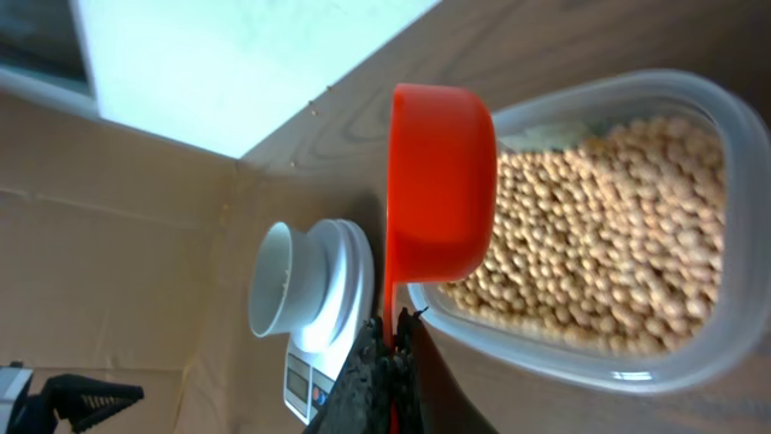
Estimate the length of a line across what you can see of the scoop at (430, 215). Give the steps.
Physical size ≈ 2.7 cm
Edges: (386, 214), (492, 218)
Size in pixels = √((492 - 386)² + (218 - 214)²) = 106 px
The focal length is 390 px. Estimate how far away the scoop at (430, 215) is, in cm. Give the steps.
Depth = focal length · physical size / size in pixels = 390 · 2.7 / 106 = 9.9 cm
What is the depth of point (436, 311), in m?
0.209
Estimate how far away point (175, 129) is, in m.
0.946
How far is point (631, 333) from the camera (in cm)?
14.8
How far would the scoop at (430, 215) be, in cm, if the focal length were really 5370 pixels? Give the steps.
Depth = focal length · physical size / size in pixels = 5370 · 2.7 / 106 = 136.8 cm
